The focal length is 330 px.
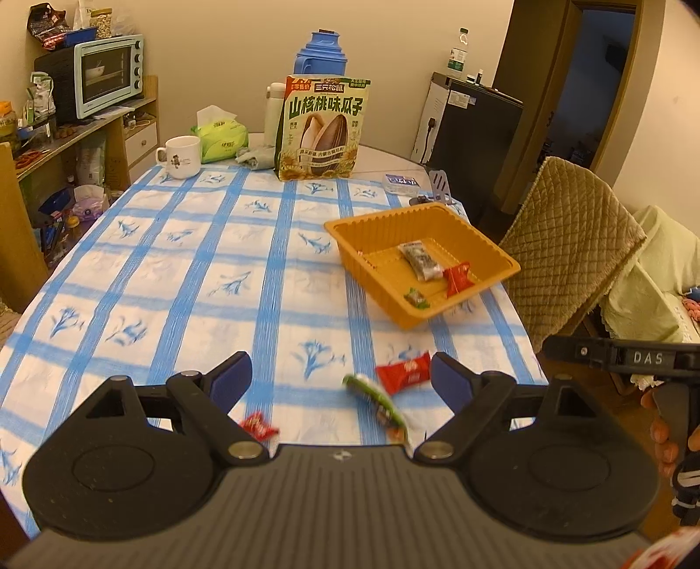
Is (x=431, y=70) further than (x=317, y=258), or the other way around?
(x=431, y=70)

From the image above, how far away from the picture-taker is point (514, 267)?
19.80 inches

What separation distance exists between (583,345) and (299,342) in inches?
12.37

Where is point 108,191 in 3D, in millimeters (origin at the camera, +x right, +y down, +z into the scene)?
(-954, -351, 1057)

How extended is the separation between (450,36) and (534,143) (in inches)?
71.77

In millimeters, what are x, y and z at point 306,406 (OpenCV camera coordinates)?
(-38, 141, 334)

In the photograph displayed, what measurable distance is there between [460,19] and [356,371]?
1.389 meters

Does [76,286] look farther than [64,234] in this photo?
No

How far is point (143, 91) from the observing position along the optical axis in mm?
1149

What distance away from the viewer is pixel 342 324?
17.07 inches

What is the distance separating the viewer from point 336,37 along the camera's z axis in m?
0.657

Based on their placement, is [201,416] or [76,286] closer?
[201,416]

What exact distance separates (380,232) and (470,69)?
109.0 cm

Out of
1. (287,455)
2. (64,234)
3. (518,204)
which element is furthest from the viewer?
(518,204)

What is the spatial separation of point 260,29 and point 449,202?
1101mm

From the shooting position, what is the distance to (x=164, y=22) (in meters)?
0.957

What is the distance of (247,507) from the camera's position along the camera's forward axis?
0.043m

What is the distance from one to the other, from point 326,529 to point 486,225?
2.779 meters

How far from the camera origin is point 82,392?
0.272 meters

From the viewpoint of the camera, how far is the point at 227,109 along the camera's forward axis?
127.5cm

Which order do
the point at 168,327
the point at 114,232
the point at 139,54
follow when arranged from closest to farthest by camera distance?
the point at 168,327
the point at 114,232
the point at 139,54

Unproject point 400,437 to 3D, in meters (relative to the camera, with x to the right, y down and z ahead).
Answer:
(0.061, 0.168, 0.306)

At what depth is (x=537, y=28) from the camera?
5.647 feet
